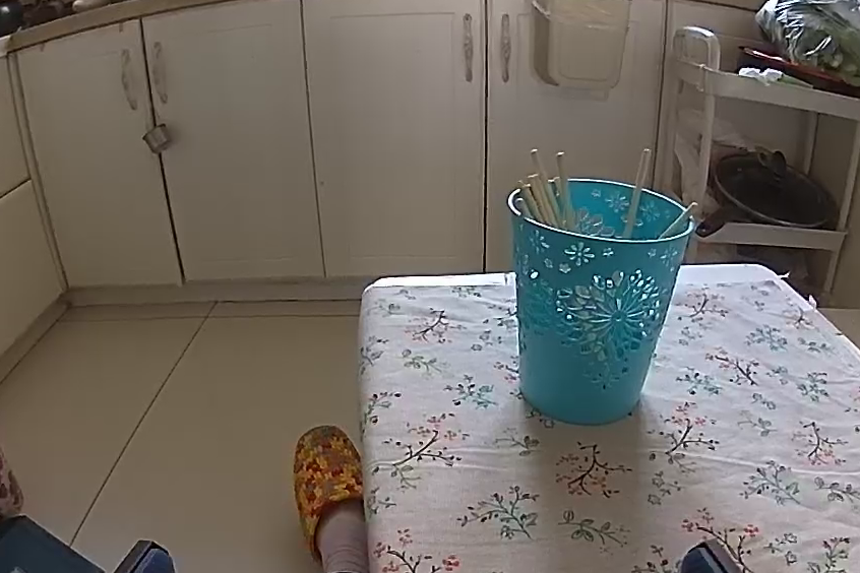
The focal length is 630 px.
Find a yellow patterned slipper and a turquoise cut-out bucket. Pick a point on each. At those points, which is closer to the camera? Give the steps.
Yellow patterned slipper: at (323, 480), depth ≈ 87.1 cm
Turquoise cut-out bucket: at (594, 296), depth ≈ 40.5 cm
Comparison: 40.5 < 87.1
Closer to the camera: turquoise cut-out bucket
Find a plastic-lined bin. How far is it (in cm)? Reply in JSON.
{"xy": [582, 29], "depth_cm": 98.7}
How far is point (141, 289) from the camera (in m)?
1.505
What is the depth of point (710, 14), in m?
1.035
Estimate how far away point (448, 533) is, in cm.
38.5
